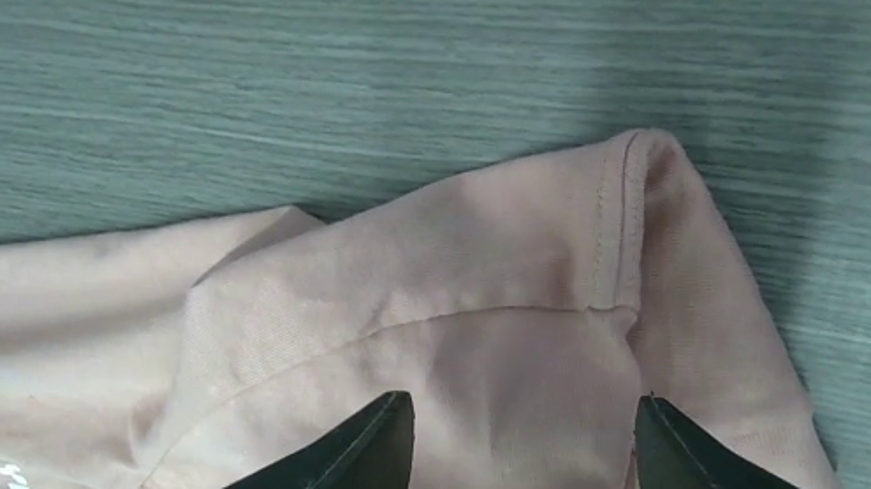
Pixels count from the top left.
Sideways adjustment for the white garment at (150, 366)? left: 0.123 m
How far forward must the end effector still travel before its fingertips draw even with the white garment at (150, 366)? 0.051 m
